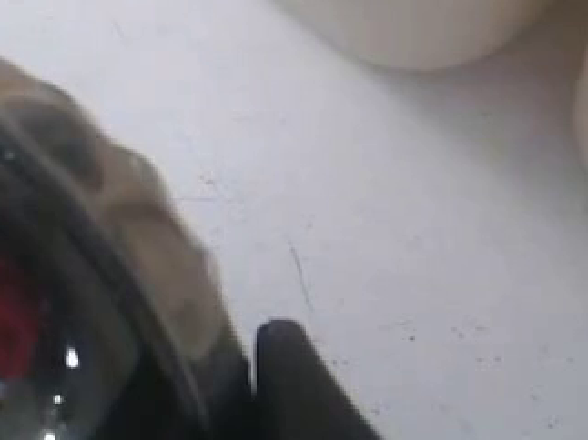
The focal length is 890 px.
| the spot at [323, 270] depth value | 32.6 centimetres. |
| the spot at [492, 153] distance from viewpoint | 33.7 centimetres. |
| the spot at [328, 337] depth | 31.6 centimetres. |
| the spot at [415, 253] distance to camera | 32.5 centimetres. |
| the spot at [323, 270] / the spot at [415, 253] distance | 3.3 centimetres. |
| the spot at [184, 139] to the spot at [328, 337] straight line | 9.7 centimetres. |
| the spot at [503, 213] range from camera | 32.8 centimetres. |
